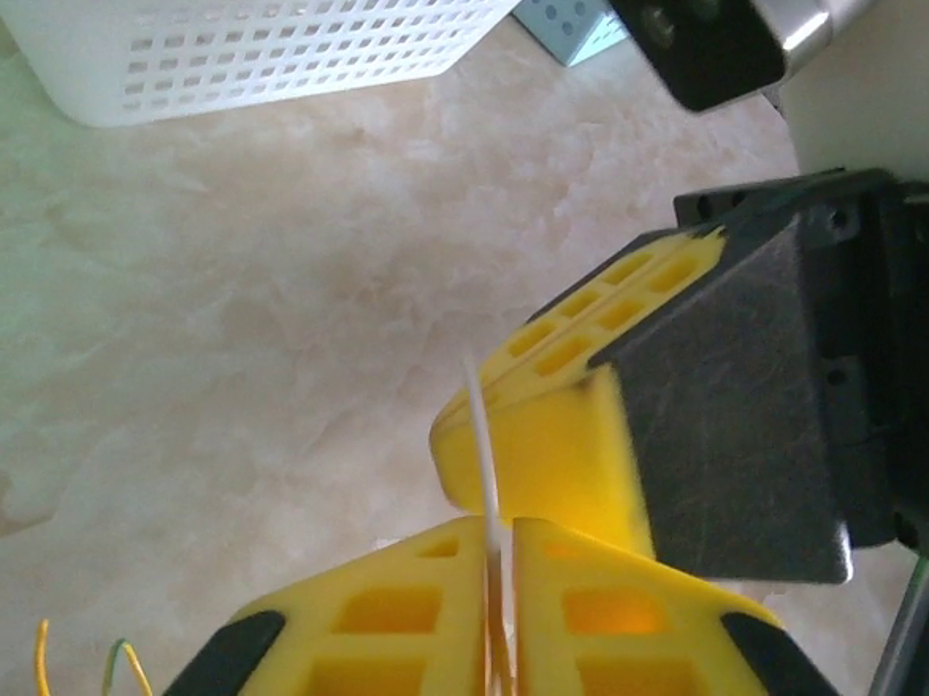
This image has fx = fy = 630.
(1) After a quarter turn to the right, which edge would the white basket at (138,29) be closer to, the top or bottom?
Solution: Top.
(2) If the white basket at (138,29) were pushed a little toward the right edge of the frame, would it get farther from the centre?
Solution: No.
